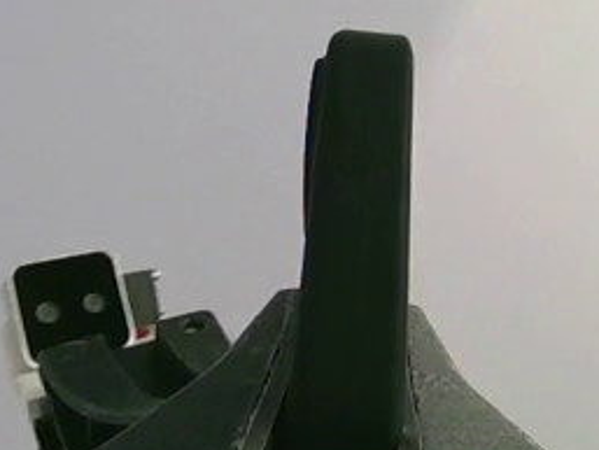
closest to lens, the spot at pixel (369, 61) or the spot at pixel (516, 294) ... The spot at pixel (369, 61)
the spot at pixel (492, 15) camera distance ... 857 millimetres
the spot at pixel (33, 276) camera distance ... 371 millimetres
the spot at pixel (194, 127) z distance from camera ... 812 millimetres
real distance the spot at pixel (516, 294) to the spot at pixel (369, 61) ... 777 millimetres
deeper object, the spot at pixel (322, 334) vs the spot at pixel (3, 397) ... The spot at pixel (3, 397)
